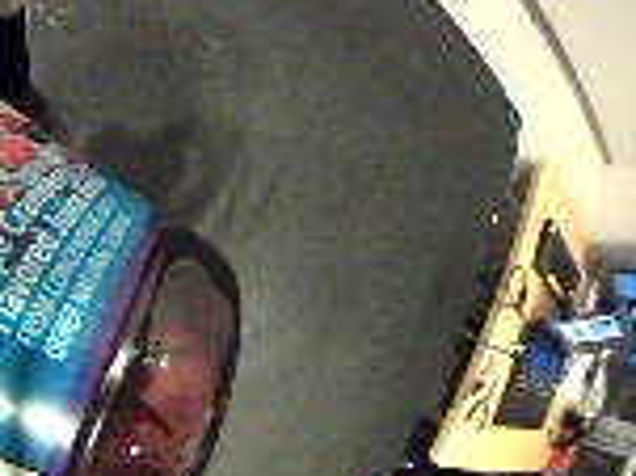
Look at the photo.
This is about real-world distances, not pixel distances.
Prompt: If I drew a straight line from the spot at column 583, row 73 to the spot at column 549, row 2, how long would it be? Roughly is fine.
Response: ~17 centimetres.

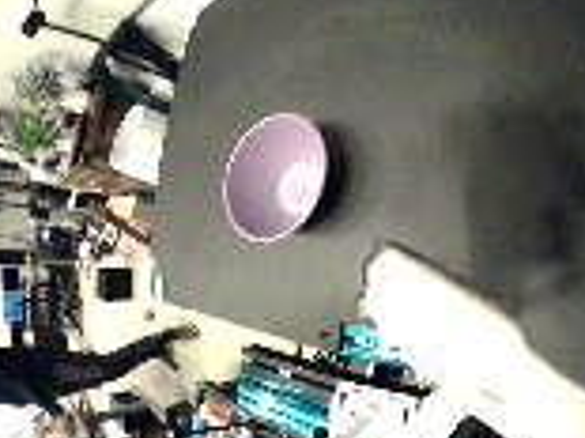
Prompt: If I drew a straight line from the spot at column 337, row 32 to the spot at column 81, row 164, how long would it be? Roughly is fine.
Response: ~124 centimetres.

